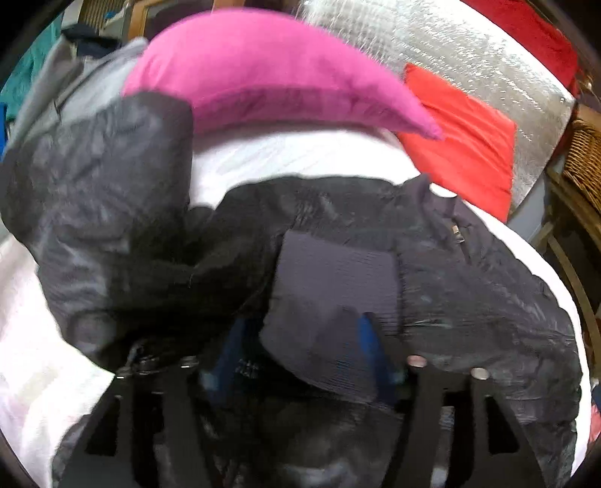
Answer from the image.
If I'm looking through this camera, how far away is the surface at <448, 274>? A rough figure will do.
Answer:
7 in
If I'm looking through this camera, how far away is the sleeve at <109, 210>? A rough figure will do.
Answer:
3 in
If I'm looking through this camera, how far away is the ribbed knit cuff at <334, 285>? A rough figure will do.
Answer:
6 in
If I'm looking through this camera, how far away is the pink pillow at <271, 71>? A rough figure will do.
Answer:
6 in
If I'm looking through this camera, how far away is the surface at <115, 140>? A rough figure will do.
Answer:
4 in
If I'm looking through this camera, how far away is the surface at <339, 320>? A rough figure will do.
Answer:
5 in
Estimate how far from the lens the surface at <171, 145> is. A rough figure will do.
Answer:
5 in
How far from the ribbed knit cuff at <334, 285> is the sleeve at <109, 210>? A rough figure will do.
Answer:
6 in
